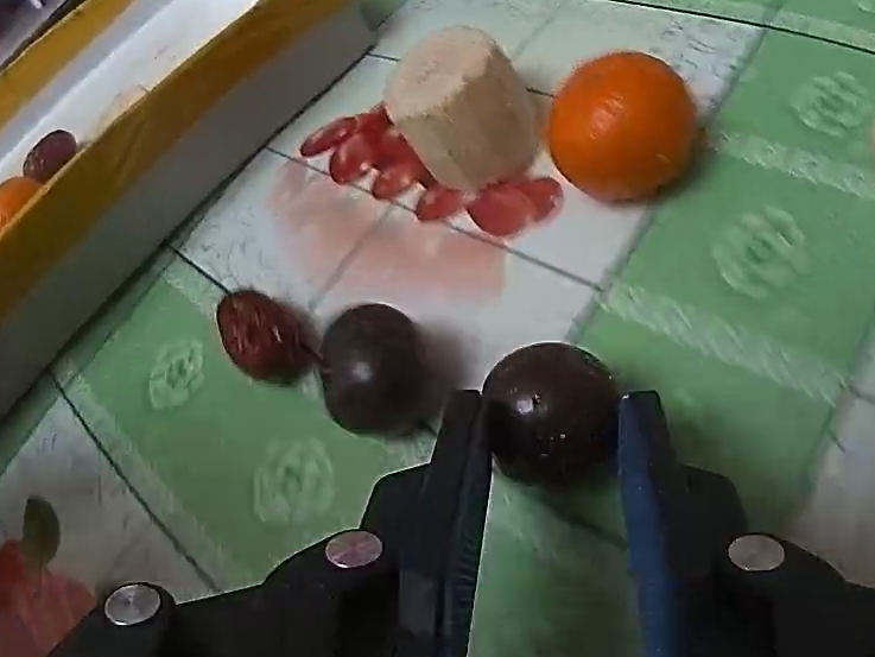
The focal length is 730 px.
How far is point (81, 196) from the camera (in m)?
0.183
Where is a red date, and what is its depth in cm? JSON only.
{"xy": [258, 332], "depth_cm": 16.6}
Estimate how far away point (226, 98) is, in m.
0.212
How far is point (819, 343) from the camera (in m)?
0.139
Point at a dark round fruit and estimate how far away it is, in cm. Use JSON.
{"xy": [547, 405], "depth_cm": 12.1}
